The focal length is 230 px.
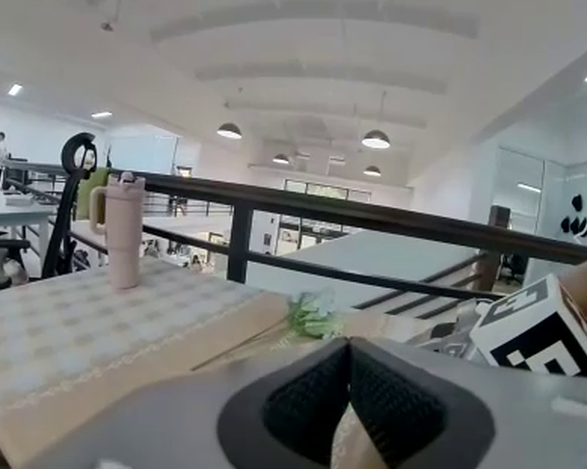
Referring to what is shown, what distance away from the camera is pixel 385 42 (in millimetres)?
2650

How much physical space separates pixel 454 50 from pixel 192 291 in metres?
4.161

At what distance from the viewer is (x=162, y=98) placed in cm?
436.7

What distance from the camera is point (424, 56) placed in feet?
8.566

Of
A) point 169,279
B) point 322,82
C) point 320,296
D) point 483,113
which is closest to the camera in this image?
point 320,296

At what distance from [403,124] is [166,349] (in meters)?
6.133

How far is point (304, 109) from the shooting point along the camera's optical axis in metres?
5.407

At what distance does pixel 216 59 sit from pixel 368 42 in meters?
3.059

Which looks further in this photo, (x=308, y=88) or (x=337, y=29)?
(x=308, y=88)

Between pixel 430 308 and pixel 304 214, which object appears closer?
pixel 304 214

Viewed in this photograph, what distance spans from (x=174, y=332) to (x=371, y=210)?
572 mm

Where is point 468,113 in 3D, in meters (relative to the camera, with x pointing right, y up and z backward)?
(2.312, 1.700, -2.281)

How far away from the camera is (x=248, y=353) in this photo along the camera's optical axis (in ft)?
1.229

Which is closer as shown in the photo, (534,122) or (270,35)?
(534,122)

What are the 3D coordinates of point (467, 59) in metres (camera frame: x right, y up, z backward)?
(2.471, 2.731, -2.256)

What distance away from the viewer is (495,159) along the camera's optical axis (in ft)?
7.696

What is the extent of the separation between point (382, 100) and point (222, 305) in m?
5.258

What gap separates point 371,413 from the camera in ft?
0.261

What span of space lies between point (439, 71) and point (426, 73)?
0.247m

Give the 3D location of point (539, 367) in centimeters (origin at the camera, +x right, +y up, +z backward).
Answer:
(14.4, -8.6, -7.6)

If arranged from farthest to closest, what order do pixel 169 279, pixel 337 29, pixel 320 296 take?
pixel 337 29 > pixel 169 279 > pixel 320 296

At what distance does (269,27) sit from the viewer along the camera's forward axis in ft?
9.683

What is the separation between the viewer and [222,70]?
4378 mm
